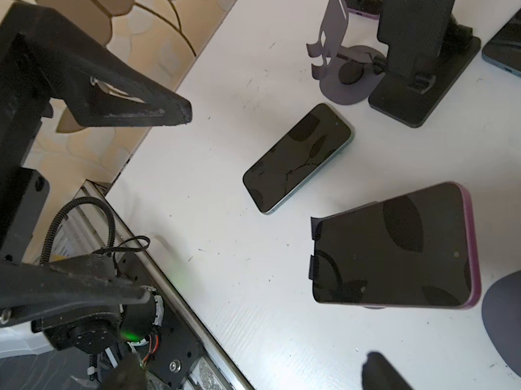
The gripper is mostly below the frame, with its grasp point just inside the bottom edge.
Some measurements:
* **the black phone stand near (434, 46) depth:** 31 centimetres
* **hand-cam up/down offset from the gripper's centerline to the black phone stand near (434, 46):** up by 6 centimetres
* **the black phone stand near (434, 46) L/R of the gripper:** right
